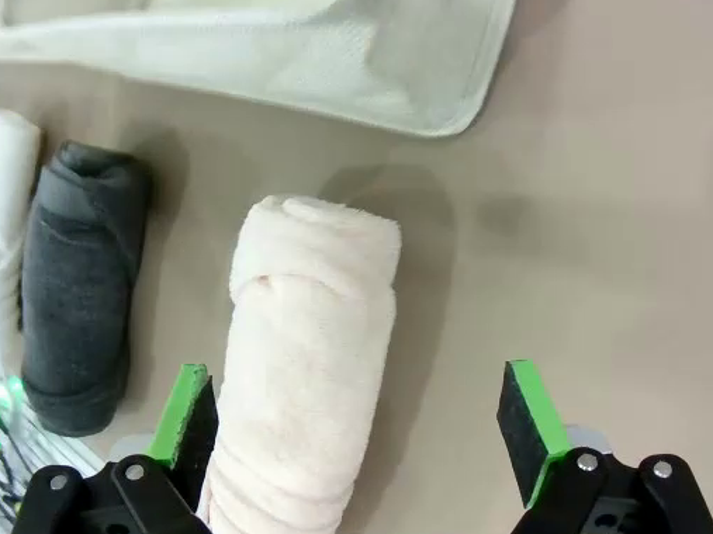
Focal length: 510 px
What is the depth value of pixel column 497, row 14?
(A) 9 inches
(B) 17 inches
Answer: (A)
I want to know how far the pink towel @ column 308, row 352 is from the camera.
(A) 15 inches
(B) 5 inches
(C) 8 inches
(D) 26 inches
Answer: (C)
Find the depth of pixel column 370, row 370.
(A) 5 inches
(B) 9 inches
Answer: (B)
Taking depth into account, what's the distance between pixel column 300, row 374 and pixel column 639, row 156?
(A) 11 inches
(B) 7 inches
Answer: (B)
